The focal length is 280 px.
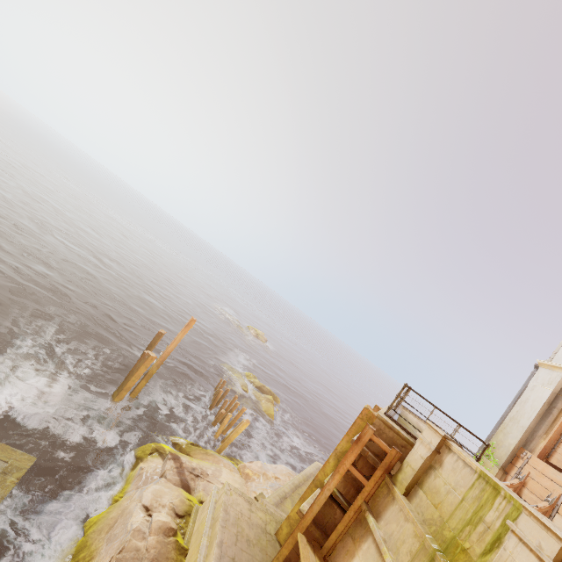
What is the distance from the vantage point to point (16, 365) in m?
12.3

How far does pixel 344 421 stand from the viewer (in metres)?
42.8

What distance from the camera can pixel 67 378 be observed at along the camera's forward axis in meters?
13.7

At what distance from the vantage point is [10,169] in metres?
46.0

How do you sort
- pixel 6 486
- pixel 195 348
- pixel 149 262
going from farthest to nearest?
pixel 149 262 → pixel 195 348 → pixel 6 486

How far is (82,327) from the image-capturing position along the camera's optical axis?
19172 millimetres

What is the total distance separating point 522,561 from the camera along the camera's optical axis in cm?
377

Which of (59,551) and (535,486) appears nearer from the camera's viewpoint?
(59,551)

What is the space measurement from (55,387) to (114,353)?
6390mm

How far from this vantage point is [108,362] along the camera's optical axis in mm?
17656

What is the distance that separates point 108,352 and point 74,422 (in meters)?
6.88

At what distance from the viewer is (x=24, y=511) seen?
8484 millimetres

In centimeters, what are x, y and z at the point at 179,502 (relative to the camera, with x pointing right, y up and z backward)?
(-339, -741, -939)

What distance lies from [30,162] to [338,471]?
8792cm

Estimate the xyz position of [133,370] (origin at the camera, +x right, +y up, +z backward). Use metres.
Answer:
(-7.34, -4.42, -13.95)

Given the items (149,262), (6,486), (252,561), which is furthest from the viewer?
(149,262)

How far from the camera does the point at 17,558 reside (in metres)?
7.53

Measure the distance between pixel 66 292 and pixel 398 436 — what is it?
24.9 meters

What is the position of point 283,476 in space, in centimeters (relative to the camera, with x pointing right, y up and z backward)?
(11, -939, -1350)

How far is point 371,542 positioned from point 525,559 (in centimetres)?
297

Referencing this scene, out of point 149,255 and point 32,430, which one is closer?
point 32,430

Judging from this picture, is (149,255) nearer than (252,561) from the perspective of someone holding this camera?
No

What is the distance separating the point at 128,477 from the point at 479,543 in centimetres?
1114
